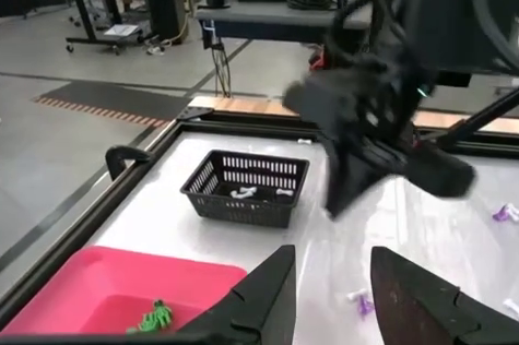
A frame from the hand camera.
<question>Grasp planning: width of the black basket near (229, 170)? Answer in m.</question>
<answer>0.16 metres</answer>
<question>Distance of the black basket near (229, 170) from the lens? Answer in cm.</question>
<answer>55 centimetres</answer>
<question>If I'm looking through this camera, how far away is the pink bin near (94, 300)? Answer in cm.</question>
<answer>38 centimetres</answer>
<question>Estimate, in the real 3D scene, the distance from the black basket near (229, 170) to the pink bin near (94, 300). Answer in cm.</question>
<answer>26 centimetres</answer>
